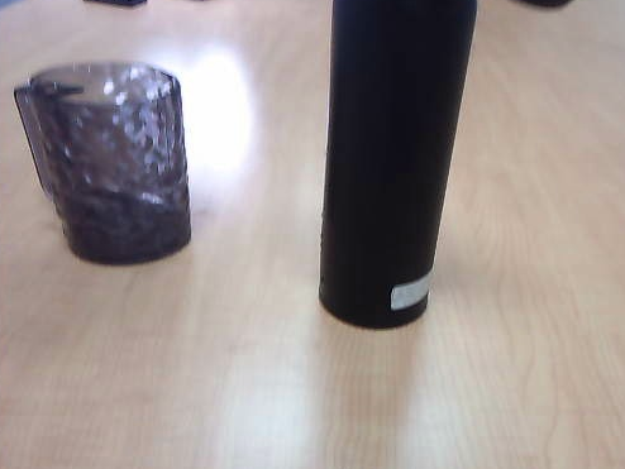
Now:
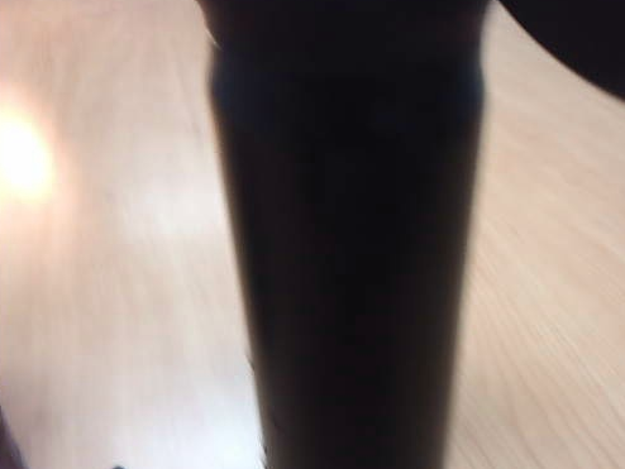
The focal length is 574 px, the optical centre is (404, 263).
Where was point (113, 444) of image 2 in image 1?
[242, 231]
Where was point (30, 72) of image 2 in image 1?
[249, 40]
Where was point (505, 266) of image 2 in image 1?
[541, 215]
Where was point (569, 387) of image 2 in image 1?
[548, 284]
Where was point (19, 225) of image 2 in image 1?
[217, 121]
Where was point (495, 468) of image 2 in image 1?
[470, 305]
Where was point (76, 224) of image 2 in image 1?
[253, 128]
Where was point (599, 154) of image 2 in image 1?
out of view
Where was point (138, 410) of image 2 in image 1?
[260, 222]
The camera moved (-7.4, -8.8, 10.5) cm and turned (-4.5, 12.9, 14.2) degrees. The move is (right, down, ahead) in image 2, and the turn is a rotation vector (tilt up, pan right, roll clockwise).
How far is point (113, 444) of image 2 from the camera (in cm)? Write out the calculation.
Match in image 1: (242, 231)
Lens distortion: small
Corrected for the turn = (242, 231) rotated by (4.5, -12.9, -14.2) degrees = (81, 243)
Disparity in y = 243 - 444 = -201 px
Pixels from centre = 243 - 263 = -20 px
Depth = (focal length × move down - pixels from centre × move ahead) / disparity = (574 × (-8.8) - (-20) × 10.5) / (-201) = (-5051.2 - (-210)) / (-201) = -4841.2 / (-201) = 24.1 cm
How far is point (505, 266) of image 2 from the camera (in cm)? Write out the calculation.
Match in image 1: (541, 215)
Lens distortion: small
Corrected for the turn = (541, 215) rotated by (4.5, -12.9, -14.2) degrees = (390, 155)
Disparity in x = 390 - 505 = -115 px
Pixels from centre = 390 - 404 = -14 px
Depth = (focal length × move right - pixels from centre × move ahead) / disparity = (574 × (-7.4) - (-14) × 10.5) / (-115) = (-4247.6 - (-147)) / (-115) = -4100.6 / (-115) = 35.7 cm
